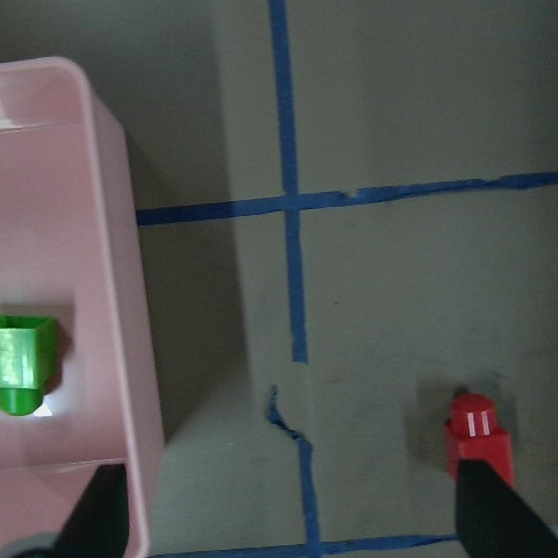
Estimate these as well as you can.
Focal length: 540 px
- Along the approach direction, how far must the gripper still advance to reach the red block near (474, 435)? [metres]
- Around 0.179 meters
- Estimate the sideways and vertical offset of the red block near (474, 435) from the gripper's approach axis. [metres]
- 0.132 meters to the right and 0.062 meters down
